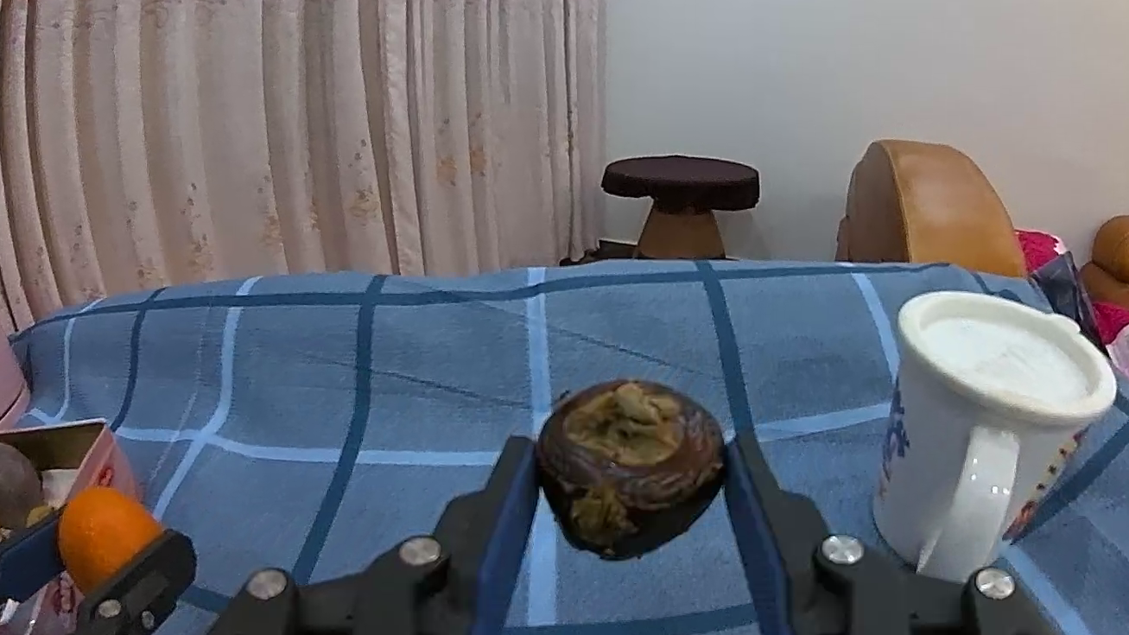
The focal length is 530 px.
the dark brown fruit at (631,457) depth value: 10.8cm
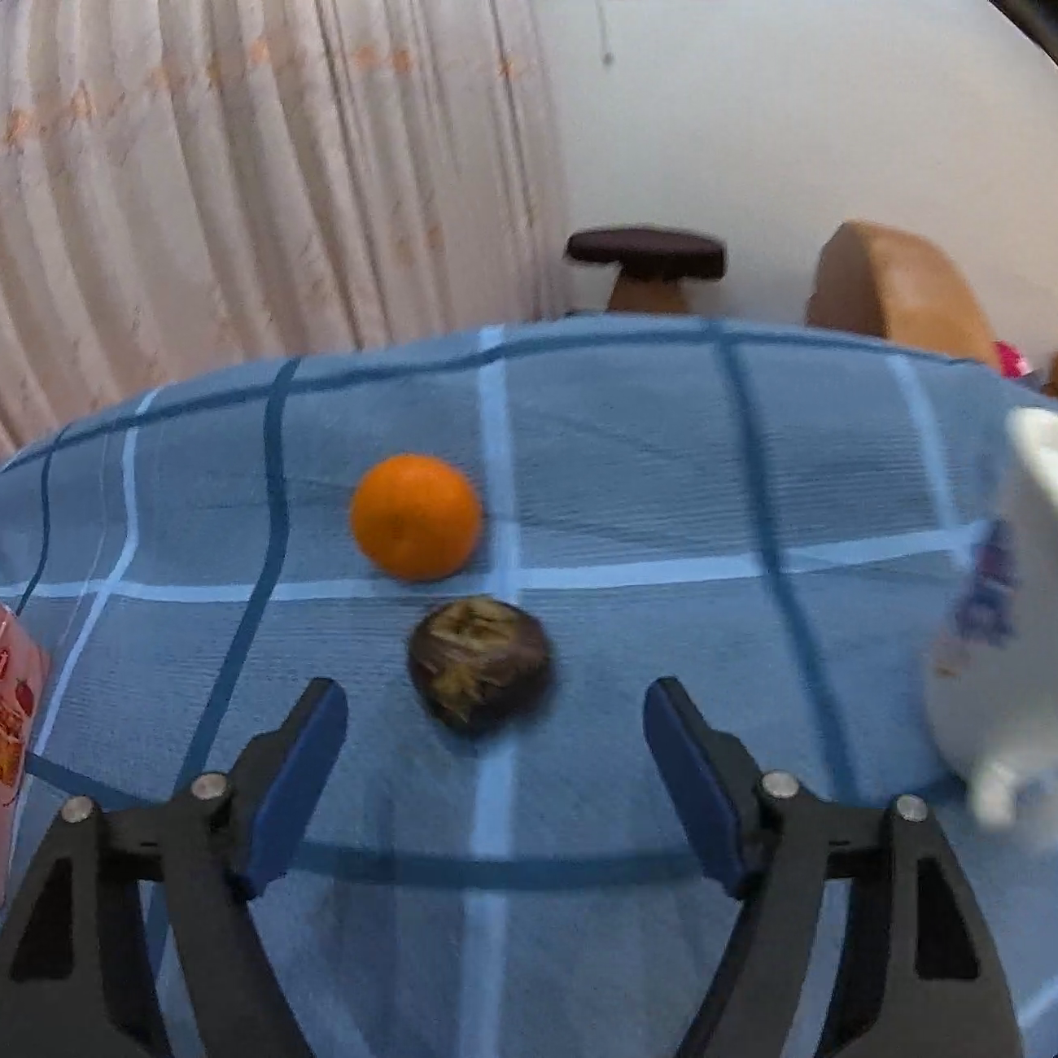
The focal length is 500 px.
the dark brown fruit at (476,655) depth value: 13.6cm
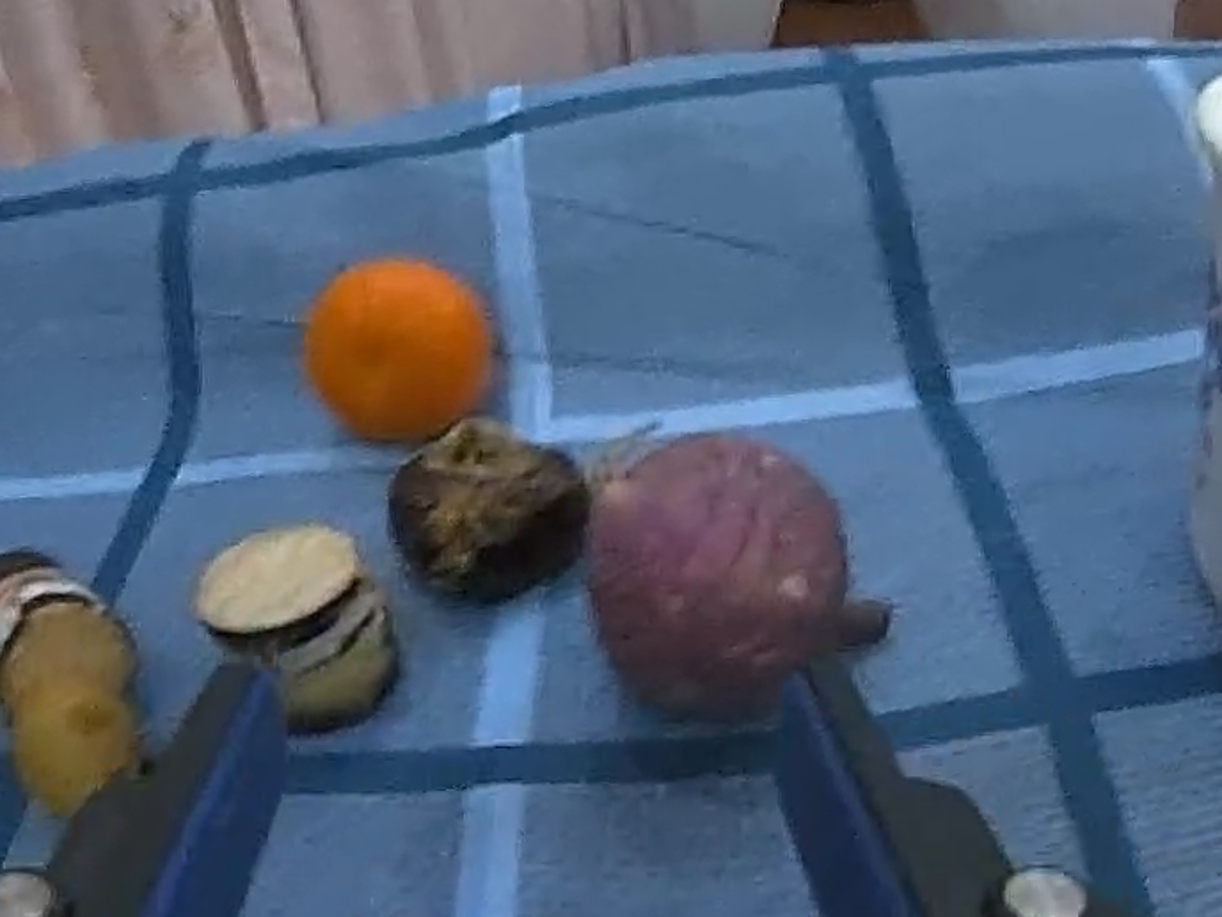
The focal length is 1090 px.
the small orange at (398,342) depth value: 26.9cm
